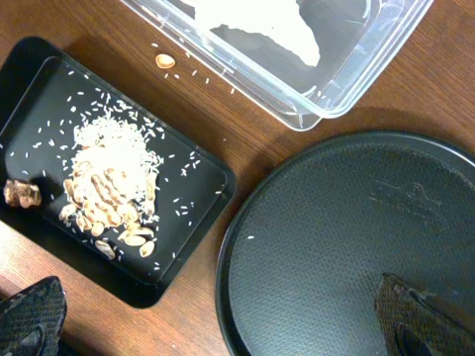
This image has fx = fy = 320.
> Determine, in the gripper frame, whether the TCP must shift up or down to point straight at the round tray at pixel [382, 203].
Down.
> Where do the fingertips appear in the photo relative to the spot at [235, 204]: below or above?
Below.
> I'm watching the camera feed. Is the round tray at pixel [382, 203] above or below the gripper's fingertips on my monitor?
Above.
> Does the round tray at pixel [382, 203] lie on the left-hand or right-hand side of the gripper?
Right.
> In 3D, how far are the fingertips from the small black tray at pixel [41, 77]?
37.2 cm.
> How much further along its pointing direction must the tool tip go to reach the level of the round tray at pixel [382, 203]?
25.5 cm.
